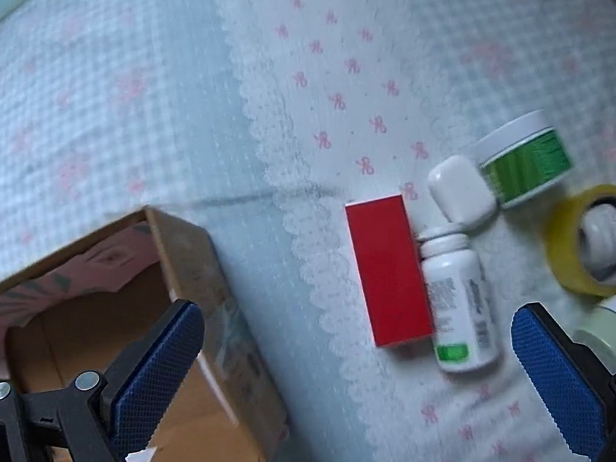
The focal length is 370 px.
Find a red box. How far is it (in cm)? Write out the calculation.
Pixel: (384, 242)
Endpoints: (374, 200), (406, 342)
Span in pixels = √((406 - 374)² + (342 - 200)²) = 146 px
Actual span ≈ 9.8 cm
Distance from the camera = focal length × actual span / span in pixels = 370 × 9.8 / 146 = 24.8 cm
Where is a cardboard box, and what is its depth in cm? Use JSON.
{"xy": [57, 320], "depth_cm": 24.0}
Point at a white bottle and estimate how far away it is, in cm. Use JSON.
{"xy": [466, 339], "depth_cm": 22.3}
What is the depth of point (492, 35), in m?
0.32
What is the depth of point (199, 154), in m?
0.28
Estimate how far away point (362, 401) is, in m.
0.25
